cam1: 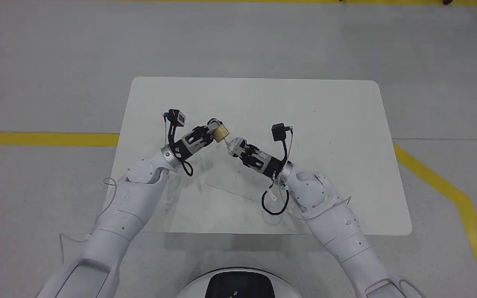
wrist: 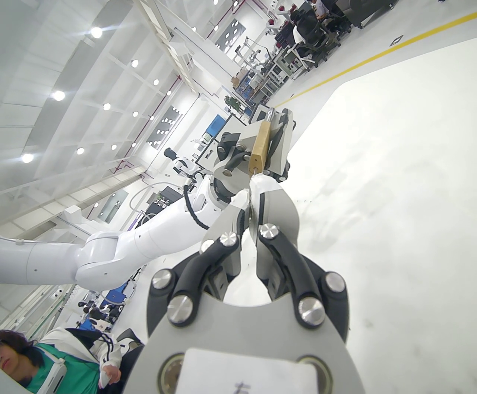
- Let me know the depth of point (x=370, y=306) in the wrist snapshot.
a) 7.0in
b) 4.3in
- a) 7.0in
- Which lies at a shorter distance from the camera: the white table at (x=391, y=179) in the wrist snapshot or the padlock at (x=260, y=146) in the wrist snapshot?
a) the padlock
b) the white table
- a) the padlock
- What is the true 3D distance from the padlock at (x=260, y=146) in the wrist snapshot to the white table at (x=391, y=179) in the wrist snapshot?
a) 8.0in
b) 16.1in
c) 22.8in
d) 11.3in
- a) 8.0in
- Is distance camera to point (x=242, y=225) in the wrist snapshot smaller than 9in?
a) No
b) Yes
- b) Yes
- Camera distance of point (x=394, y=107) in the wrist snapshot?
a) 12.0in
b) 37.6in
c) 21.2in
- a) 12.0in
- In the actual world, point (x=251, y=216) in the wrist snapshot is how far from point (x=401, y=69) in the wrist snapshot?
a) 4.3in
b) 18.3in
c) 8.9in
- b) 18.3in
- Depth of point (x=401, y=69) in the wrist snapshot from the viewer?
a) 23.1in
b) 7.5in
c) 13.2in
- c) 13.2in
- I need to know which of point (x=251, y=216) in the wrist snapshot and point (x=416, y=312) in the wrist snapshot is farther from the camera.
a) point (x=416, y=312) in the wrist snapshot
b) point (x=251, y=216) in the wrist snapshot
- a) point (x=416, y=312) in the wrist snapshot
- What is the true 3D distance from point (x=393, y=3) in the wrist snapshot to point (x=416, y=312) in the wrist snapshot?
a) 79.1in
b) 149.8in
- b) 149.8in
